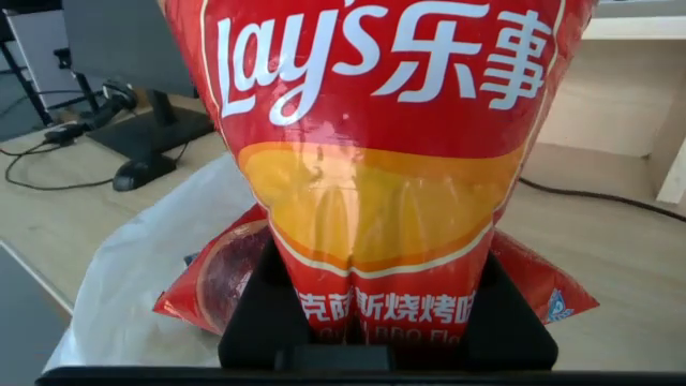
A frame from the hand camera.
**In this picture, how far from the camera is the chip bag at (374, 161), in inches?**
2.3 inches

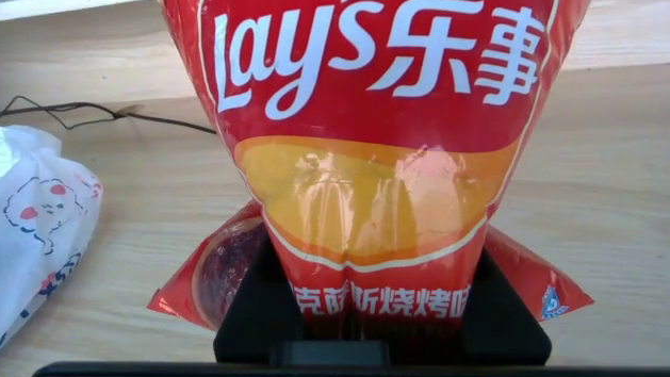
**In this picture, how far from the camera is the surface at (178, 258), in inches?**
10.6 inches

